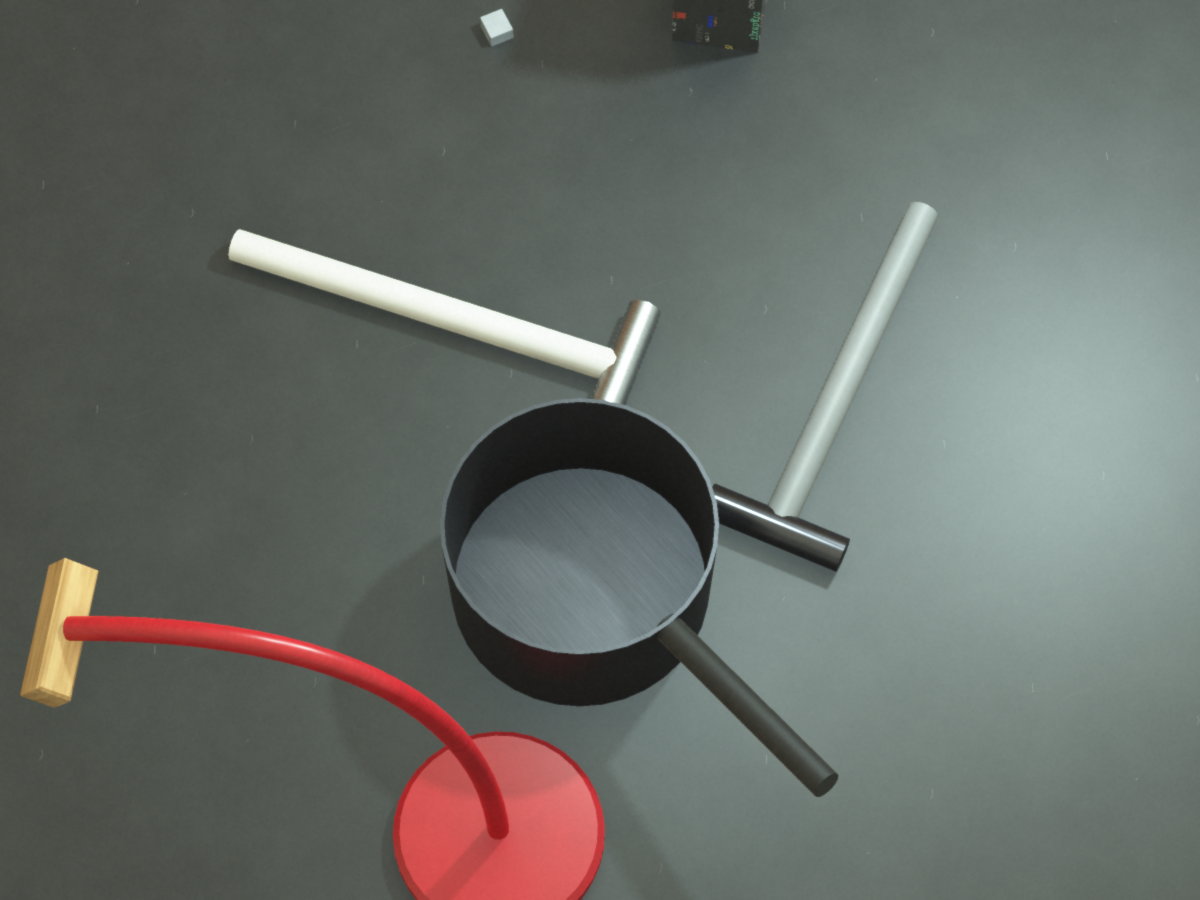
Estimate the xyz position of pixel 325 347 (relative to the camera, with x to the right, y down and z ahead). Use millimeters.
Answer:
(-213, -80, 2437)

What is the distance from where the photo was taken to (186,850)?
7.435 feet

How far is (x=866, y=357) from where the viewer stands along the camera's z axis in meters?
2.41

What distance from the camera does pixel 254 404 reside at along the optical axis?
241.6 cm

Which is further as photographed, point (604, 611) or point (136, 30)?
point (136, 30)

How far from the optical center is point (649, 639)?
2218 millimetres

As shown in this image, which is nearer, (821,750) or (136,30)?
(821,750)

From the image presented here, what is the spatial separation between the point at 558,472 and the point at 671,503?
0.295 ft

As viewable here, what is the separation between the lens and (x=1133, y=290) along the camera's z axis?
245.9 centimetres

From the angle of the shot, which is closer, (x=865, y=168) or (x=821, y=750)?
(x=821, y=750)

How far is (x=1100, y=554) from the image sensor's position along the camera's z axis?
7.758 feet

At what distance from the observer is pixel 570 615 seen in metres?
2.34

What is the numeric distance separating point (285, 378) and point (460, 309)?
146mm

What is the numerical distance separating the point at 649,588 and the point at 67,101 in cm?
63.1

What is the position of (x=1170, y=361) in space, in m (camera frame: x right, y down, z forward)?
(0.442, -0.069, 2.433)

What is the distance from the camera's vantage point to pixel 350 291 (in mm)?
2436

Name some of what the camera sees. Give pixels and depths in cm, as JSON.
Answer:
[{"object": "hammer", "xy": [830, 412], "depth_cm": 238.6}]

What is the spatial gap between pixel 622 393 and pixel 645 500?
8.5cm
